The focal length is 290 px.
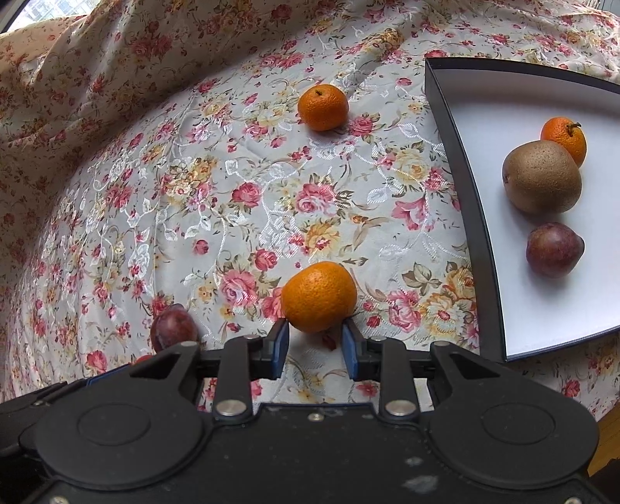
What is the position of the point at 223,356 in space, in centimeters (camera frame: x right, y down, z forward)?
(-2.8, 3.1, 8.0)

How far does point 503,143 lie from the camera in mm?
181

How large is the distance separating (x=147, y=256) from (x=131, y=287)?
0.107 ft

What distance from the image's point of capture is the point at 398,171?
195mm

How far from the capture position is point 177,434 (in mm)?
43

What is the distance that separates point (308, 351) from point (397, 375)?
0.11 metres

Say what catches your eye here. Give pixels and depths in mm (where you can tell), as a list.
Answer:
- kiwi (541, 177): 130 mm
- mandarin (565, 138)
- plum (554, 249): 126 mm
- black-rimmed white tray (465, 202): 159 mm

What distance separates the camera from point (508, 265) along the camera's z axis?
0.16 m

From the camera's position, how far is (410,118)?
207mm

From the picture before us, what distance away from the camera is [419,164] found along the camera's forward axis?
19.3 centimetres

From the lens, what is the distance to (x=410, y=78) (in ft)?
0.73

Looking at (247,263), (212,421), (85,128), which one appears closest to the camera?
(212,421)

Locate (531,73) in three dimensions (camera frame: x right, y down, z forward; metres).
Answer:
(0.182, -0.154, 0.158)

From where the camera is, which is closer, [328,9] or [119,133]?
[328,9]

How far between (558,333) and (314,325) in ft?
0.52

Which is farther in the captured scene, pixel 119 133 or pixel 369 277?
pixel 119 133

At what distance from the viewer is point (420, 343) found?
0.520 ft

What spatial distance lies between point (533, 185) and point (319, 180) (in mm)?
147
